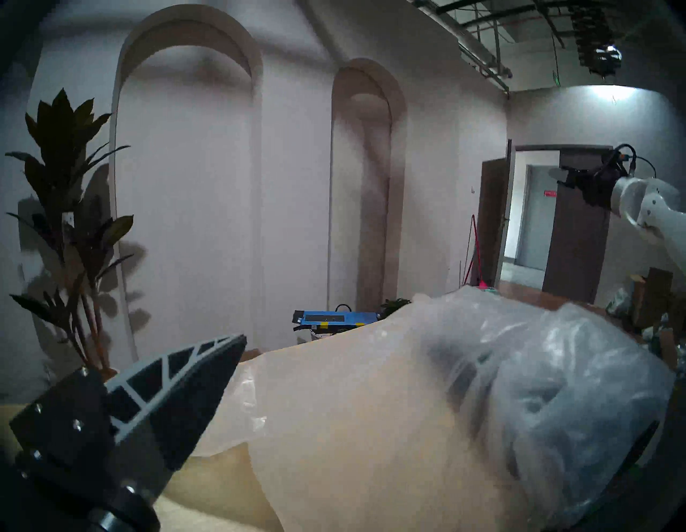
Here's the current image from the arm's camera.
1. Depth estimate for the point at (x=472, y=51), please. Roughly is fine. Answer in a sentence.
The camera sees the point at (x=472, y=51) at a depth of 279 centimeters.
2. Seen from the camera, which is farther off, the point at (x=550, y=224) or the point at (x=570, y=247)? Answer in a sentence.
Comparing the point at (x=550, y=224) with the point at (x=570, y=247), the object at greater depth is the point at (x=550, y=224).
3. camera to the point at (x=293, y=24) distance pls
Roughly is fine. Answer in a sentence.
Relative to the camera, the point at (x=293, y=24) sits at a depth of 142 centimeters.
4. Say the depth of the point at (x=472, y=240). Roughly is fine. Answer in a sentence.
In camera coordinates, the point at (x=472, y=240) has a depth of 353 centimeters.
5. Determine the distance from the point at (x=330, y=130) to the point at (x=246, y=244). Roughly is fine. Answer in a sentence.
The straight-line distance between the point at (x=330, y=130) and the point at (x=246, y=244) is 96 centimeters.
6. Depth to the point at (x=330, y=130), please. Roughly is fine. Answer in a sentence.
Relative to the camera, the point at (x=330, y=130) sits at a depth of 173 centimeters.
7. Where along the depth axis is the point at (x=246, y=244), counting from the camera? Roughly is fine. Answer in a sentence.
The point at (x=246, y=244) appears at a camera distance of 173 centimeters.
